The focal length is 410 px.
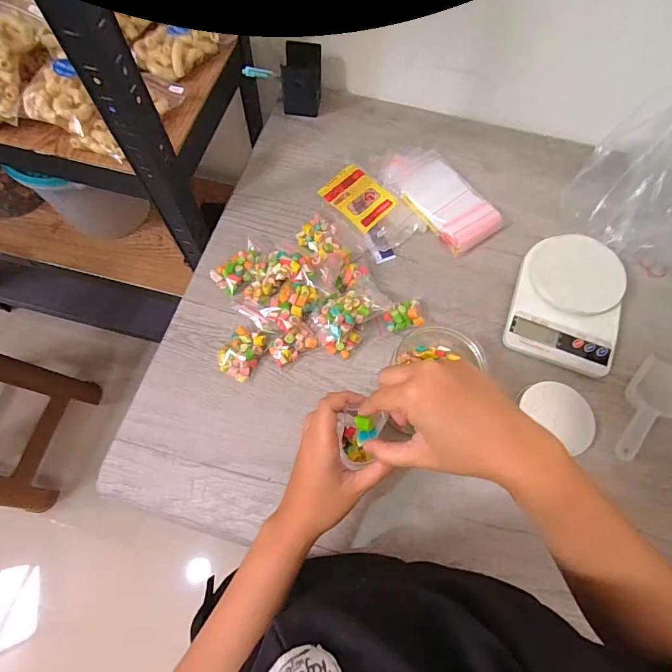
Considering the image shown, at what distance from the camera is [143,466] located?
45.7 cm

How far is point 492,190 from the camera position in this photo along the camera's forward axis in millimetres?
629

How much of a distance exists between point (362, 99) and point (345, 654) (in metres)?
0.742

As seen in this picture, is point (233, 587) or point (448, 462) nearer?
point (448, 462)

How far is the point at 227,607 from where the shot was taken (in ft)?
1.014

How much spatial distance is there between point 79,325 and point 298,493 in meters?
1.277

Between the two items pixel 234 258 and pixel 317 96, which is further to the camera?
pixel 317 96

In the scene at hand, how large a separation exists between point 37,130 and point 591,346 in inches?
29.27

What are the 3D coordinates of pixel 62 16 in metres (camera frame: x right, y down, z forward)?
(-0.224, -0.261, 0.336)

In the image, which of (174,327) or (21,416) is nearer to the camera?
(174,327)

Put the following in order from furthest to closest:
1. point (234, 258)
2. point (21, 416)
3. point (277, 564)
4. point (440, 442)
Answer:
1. point (21, 416)
2. point (234, 258)
3. point (277, 564)
4. point (440, 442)

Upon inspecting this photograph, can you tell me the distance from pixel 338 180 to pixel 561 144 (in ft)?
1.233

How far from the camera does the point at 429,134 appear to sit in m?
0.661

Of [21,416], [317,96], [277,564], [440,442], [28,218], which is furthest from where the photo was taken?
[21,416]

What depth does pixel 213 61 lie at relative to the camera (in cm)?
57.1

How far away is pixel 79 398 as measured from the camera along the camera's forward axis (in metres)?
1.210

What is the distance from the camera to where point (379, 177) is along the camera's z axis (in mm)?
614

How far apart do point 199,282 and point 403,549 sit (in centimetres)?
40.5

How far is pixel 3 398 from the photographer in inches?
46.76

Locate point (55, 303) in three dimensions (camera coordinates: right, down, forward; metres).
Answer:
(-0.910, -0.107, 1.333)

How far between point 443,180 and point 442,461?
472mm

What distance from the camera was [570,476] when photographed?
9.58 inches

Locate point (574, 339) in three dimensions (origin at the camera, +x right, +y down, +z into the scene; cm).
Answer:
(29.6, 0.4, 50.9)
